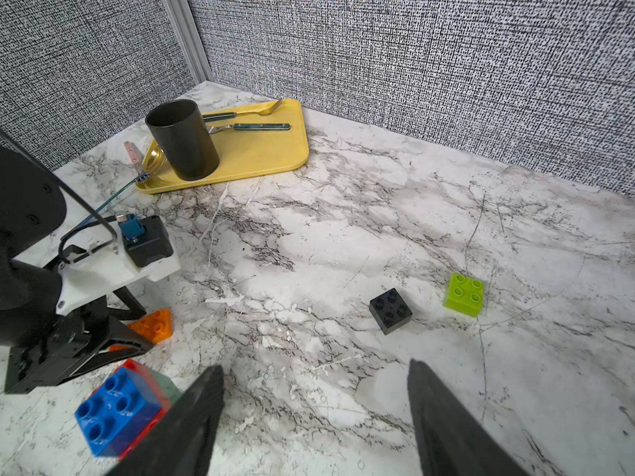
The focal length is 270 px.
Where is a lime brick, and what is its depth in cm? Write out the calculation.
Pixel: (464, 296)
Edges: (459, 311), (470, 277)
Size in the image = sqrt((470 - 459)^2 + (311 - 277)^2) = 36 px
True size ≈ 3.6 cm
Depth = focal length * true size / size in the image = 270 * 3.6 / 36 = 27.0 cm
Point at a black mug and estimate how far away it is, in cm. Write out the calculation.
Pixel: (176, 124)
Edges: (163, 151), (206, 129)
Size in the image = sqrt((206 - 163)^2 + (151 - 129)^2) = 48 px
True size ≈ 7.4 cm
Depth = focal length * true size / size in the image = 270 * 7.4 / 48 = 41.6 cm
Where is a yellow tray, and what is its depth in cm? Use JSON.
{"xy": [253, 152], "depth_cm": 49.9}
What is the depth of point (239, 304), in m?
0.321
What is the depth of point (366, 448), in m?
0.228
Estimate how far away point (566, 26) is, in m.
0.322
